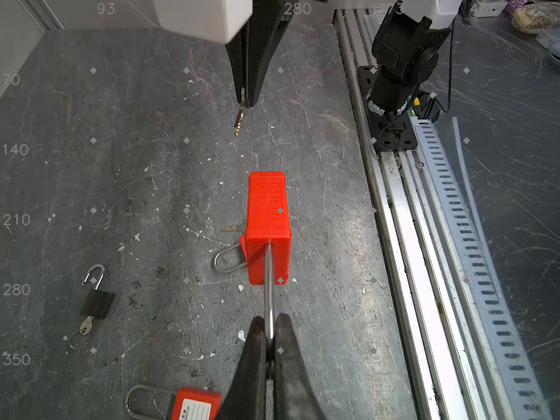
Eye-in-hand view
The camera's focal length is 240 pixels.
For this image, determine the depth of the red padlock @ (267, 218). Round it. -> 10 cm
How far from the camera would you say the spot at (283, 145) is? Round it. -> 41 cm
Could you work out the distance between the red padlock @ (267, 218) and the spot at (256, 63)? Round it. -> 12 cm
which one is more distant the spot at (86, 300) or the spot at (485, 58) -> the spot at (485, 58)
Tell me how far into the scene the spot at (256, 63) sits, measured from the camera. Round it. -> 16 cm
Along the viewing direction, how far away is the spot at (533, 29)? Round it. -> 52 cm
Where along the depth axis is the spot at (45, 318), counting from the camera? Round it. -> 29 cm
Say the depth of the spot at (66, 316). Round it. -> 29 cm
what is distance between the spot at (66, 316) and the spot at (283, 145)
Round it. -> 38 cm
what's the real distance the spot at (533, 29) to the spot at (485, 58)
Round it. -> 15 cm
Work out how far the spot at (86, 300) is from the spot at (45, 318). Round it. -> 5 cm
